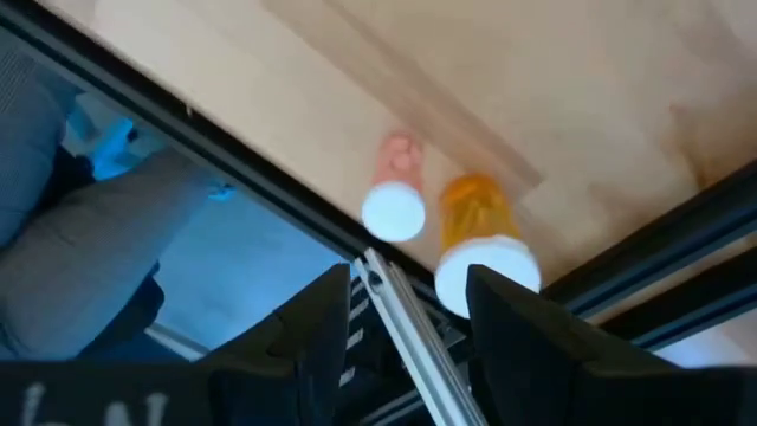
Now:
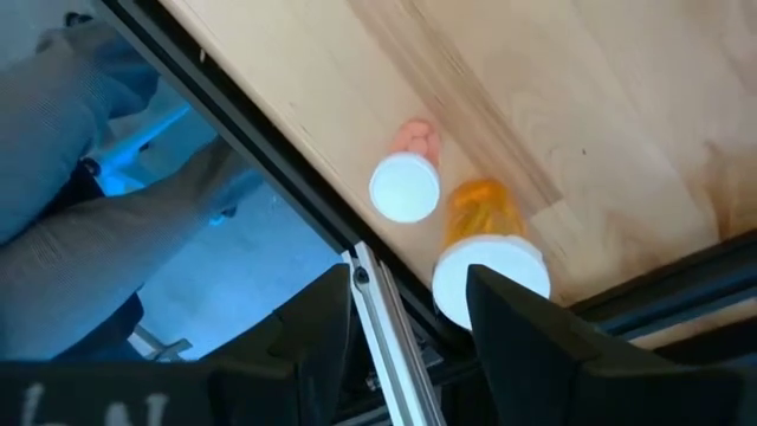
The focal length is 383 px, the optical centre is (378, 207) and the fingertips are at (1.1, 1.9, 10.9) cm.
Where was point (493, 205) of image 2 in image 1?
[480, 201]
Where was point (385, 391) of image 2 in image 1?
[414, 378]
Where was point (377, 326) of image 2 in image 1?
[395, 317]
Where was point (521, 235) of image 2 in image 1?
[507, 231]
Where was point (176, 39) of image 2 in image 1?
[159, 101]
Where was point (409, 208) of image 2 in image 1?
[400, 231]
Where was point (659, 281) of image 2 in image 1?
[647, 239]
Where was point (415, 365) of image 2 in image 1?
[437, 350]
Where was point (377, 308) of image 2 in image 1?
[393, 302]
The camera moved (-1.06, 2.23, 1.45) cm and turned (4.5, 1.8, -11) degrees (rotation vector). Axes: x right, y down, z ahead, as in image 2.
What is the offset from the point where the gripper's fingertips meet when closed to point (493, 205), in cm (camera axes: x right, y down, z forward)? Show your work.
Match in image 1: (480, 201)
Lens distortion: small
Without the rotation = (480, 201) rotated by (-4.5, -1.8, 11) degrees = (464, 249)
Parallax in y = 249 − 205 = 44 px
Pixels from centre = 249 − 207 = 42 px
Depth = (focal length × move down − pixels from centre × move ahead) ÷ parallax = (383 × 2.23 − 42 × 1.45) ÷ 44 = (854.09 − 60.9) ÷ 44 = 793.19 ÷ 44 = 18.0 cm
Right of the camera = (x − centre x) × depth ÷ focal length = (493 − 378) × 18.0 ÷ 383 = 5.4 cm
Down from the camera = (y − centre y) × depth ÷ focal length = (205 − 207) × 18.0 ÷ 383 = -0.1 cm
Offset = (right, down, depth) − fingertips = (5.4, -0.1, 18.0) − (1.1, 1.9, 10.9) = (4.3, -2.0, 7.1) cm
Would the fingertips close on that exact spot? no
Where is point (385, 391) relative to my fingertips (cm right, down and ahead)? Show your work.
Match in image 1: (414, 378)
Lens distortion: small
Without the rotation = (414, 378) rotated by (-4.5, -1.8, 11) degrees = (366, 418)
Parallax in y = 418 − 391 = 27 px
Pixels from centre = 418 − 207 = 211 px
Depth = (focal length × move down − pixels from centre × move ahead) ÷ parallax = (383 × 2.23 − 211 × 1.45) ÷ 27 = (854.09 − 305.95) ÷ 27 = 548.14 ÷ 27 = 20.3 cm
Right of the camera = (x − centre x) × depth ÷ focal length = (385 − 378) × 20.3 ÷ 383 = 0.4 cm
Down from the camera = (y − centre y) × depth ÷ focal length = (391 − 207) × 20.3 ÷ 383 = 9.8 cm
Offset = (right, down, depth) − fingertips = (0.4, 9.8, 20.3) − (1.1, 1.9, 10.9) = (-0.7, 7.9, 9.4) cm
Would the fingertips close on that exact spot? no
